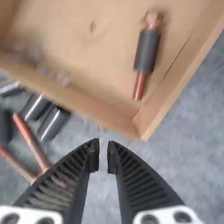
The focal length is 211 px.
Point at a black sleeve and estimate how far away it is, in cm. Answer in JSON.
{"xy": [147, 51], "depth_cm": 18.6}
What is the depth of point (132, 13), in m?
0.190
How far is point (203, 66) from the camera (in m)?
0.200
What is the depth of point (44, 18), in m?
0.195
